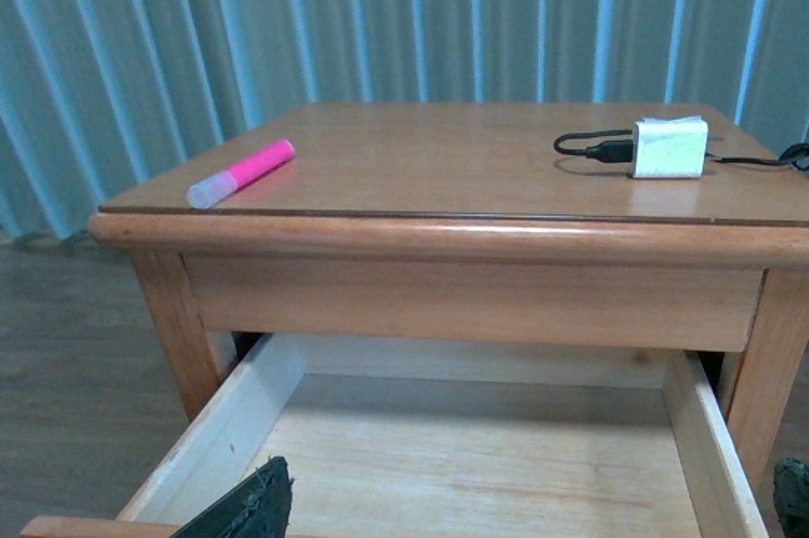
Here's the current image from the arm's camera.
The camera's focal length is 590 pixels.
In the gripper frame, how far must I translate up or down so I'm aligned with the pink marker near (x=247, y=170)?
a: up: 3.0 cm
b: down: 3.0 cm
b
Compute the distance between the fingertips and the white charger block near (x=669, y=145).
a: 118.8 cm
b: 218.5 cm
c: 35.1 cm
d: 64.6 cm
c
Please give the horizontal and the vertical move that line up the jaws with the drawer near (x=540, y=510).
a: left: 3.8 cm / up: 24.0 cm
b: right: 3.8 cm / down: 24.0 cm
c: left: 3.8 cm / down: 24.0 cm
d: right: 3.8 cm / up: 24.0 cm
b
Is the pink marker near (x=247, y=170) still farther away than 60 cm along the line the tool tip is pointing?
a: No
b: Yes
a
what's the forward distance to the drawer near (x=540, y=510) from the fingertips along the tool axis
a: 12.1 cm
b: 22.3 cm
b
